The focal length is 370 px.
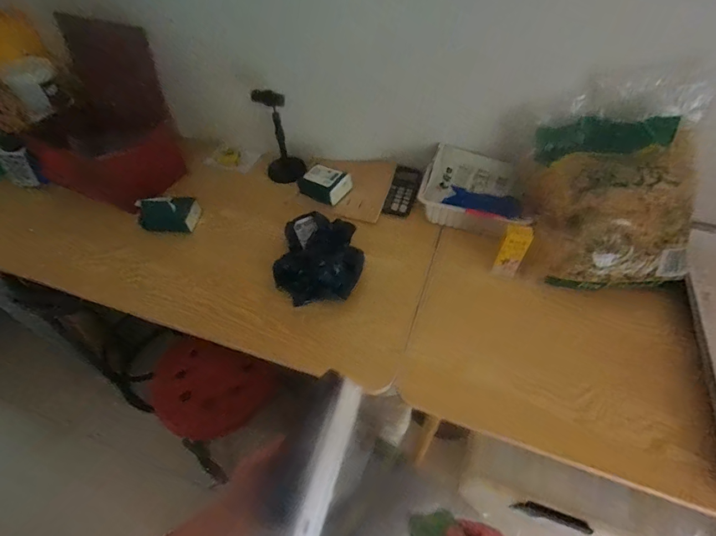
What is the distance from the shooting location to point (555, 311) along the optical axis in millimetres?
736

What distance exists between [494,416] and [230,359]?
26.73 inches

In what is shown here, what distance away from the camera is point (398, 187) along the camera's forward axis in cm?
96.7

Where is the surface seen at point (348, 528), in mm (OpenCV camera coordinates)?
(-17, 494, 702)

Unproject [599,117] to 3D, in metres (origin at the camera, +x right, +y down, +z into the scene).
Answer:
(0.480, -0.300, 0.737)

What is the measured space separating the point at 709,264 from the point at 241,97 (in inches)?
48.86

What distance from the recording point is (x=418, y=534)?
0.46 metres

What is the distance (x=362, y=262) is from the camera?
781 millimetres

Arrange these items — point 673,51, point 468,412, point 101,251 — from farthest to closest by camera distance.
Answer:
point 101,251 > point 673,51 > point 468,412

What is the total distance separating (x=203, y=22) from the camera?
81.6cm

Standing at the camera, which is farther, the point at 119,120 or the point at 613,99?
the point at 119,120

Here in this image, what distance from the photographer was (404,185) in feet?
3.17

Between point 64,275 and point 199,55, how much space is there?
69.4cm

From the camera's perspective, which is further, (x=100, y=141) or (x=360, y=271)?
(x=100, y=141)

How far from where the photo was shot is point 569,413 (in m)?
0.64

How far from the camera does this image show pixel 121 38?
0.75 m

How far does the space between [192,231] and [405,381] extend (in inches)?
24.94

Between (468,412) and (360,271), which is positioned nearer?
(468,412)

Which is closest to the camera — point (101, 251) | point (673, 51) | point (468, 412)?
point (468, 412)

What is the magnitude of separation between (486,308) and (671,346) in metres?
0.33

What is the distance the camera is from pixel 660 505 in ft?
2.79

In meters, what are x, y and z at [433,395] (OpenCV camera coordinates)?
(0.137, 0.230, 0.671)

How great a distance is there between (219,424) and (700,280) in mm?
1197
